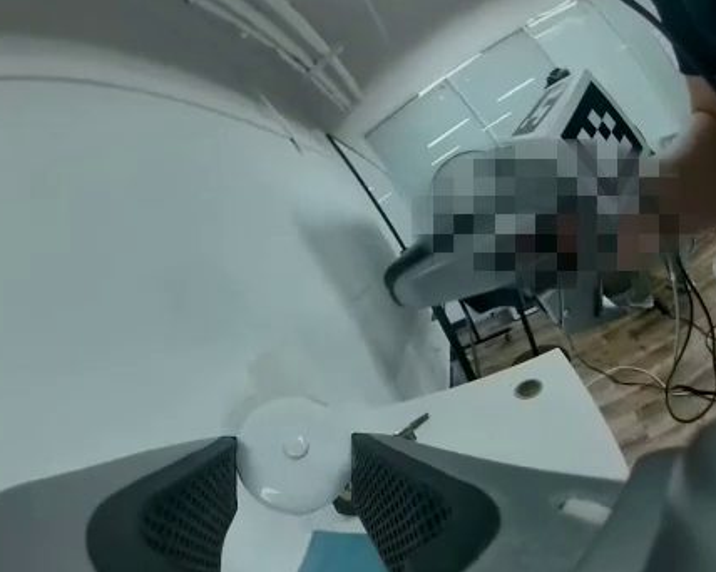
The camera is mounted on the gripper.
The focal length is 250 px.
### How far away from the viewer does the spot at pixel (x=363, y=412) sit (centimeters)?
Around 78.7 centimeters.

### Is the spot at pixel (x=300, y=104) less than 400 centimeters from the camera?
yes

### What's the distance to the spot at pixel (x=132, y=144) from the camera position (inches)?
Somewhere near 19.7 inches.

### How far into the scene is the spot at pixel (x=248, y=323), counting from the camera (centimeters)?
Maybe 57.7 centimeters.

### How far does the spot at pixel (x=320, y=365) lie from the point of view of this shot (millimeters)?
Depth: 725 millimeters.

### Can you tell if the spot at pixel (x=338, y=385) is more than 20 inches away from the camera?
yes

